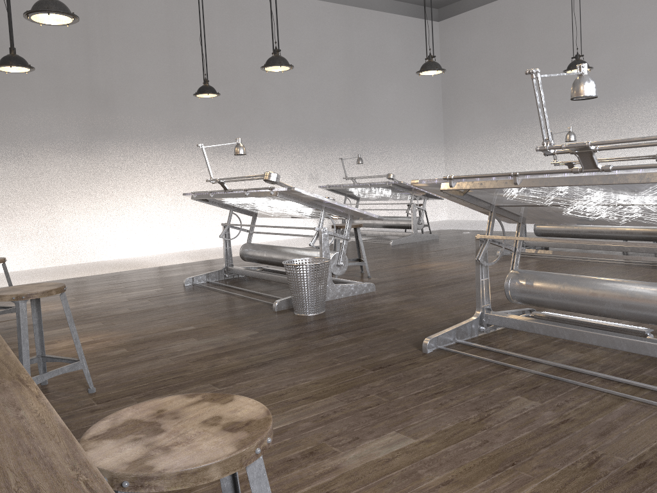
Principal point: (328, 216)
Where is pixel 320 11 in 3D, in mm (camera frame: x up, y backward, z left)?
(3817, -10590, 149)

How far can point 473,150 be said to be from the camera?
39.3 feet

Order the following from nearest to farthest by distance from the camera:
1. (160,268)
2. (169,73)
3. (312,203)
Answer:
(312,203), (160,268), (169,73)

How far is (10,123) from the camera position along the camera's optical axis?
24.9 ft

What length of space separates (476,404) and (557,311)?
173 cm

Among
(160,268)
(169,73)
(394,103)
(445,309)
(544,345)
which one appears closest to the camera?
(544,345)

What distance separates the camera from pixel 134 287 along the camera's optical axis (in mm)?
5691

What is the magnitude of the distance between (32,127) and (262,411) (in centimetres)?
797

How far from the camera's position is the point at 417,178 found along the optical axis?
1214cm

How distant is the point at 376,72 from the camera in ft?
37.5

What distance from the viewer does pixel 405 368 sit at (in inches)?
109

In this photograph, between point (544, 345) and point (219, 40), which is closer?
point (544, 345)

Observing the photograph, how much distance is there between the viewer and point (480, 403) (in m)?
2.28

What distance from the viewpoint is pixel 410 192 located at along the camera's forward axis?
8.45m

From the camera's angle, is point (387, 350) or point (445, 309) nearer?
point (387, 350)

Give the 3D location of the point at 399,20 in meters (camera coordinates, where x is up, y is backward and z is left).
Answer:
(4.06, -11.79, -1.47)

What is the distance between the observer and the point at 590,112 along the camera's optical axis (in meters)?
9.89

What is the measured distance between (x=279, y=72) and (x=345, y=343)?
7630 millimetres

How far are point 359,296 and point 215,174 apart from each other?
5414mm

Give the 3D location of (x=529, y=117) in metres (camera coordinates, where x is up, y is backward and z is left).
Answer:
(1.90, -10.87, -3.83)

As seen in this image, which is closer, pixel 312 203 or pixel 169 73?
pixel 312 203

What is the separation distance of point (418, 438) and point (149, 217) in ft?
24.4

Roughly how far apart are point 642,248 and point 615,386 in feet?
12.3
